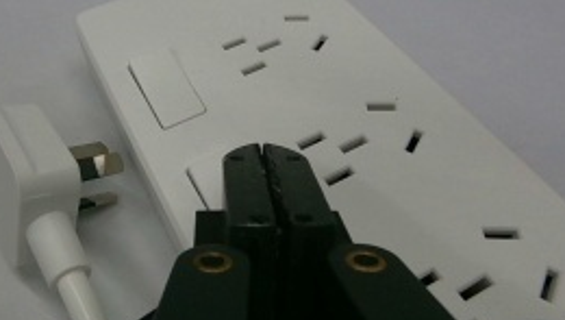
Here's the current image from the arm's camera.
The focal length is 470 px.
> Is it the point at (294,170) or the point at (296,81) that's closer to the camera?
the point at (294,170)
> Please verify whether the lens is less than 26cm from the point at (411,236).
yes
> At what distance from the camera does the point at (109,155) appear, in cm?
13.0cm
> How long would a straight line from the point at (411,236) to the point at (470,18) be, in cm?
11.8cm
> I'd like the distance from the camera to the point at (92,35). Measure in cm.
14.8cm
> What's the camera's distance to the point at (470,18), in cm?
19.4cm
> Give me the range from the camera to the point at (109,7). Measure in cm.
15.6cm
